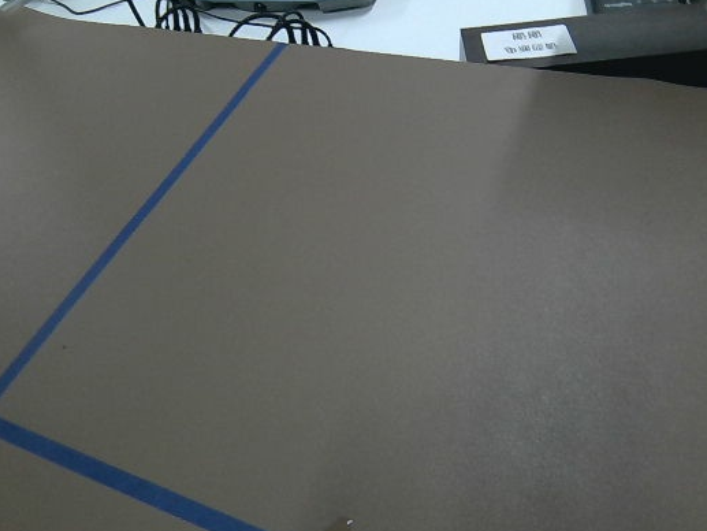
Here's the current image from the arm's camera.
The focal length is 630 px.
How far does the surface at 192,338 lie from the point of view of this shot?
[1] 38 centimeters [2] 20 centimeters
1
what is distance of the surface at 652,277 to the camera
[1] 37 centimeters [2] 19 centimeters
1
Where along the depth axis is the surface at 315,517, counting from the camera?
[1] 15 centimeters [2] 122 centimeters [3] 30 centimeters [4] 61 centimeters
3
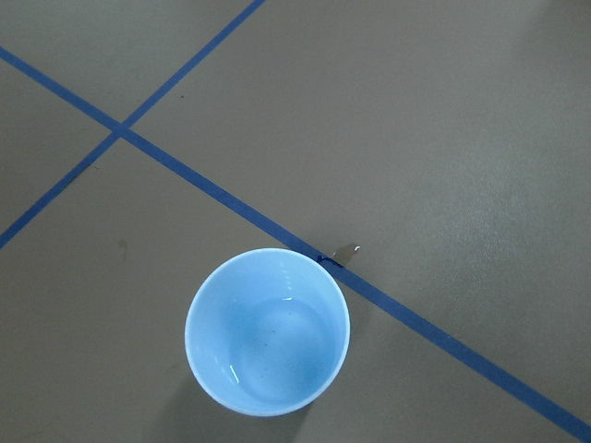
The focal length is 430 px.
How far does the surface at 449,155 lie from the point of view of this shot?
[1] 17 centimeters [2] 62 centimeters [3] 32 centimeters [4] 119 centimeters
3
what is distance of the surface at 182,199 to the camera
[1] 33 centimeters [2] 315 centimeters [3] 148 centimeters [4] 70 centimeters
1
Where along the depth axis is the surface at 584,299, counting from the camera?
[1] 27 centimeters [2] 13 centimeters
1
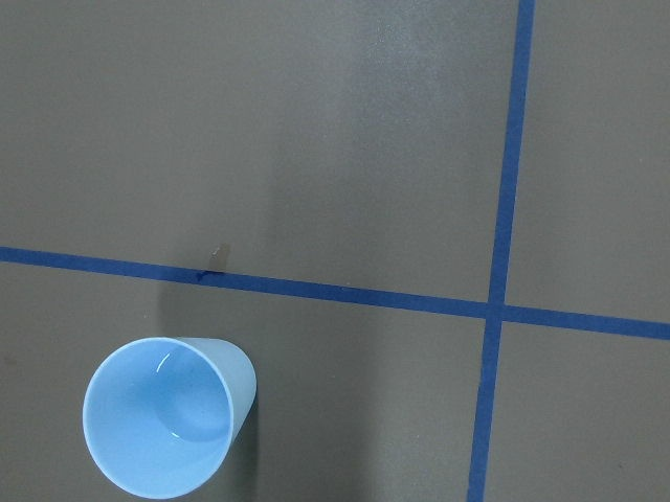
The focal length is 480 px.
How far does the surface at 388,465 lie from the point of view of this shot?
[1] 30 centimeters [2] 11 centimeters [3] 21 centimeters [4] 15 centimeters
1
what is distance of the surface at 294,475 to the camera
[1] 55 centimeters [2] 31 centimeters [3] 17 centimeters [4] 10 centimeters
2
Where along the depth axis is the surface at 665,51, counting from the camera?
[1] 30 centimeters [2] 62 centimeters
1
